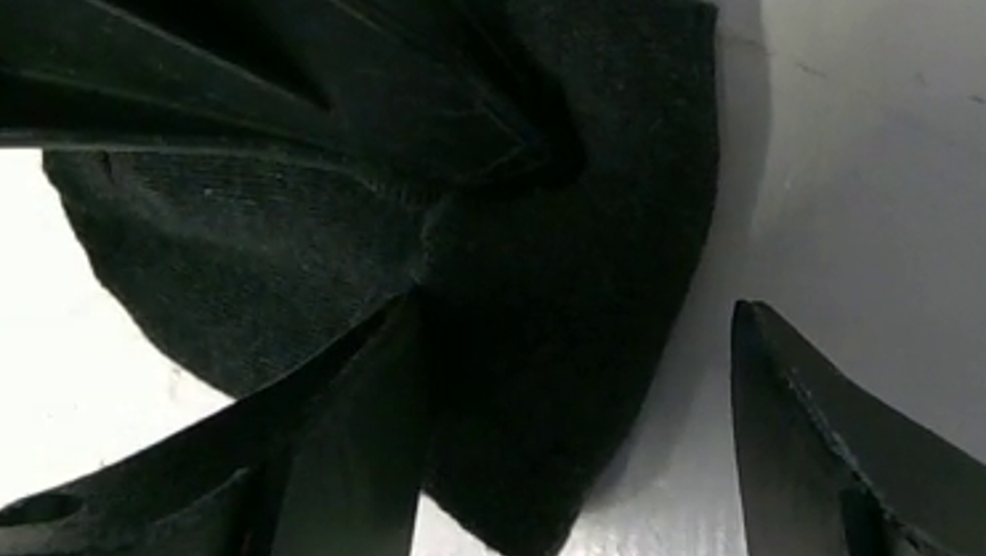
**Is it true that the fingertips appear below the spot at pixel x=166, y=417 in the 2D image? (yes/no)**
No.

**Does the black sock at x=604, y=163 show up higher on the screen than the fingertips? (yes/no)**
Yes.

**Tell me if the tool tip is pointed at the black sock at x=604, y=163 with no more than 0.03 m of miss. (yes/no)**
Yes.

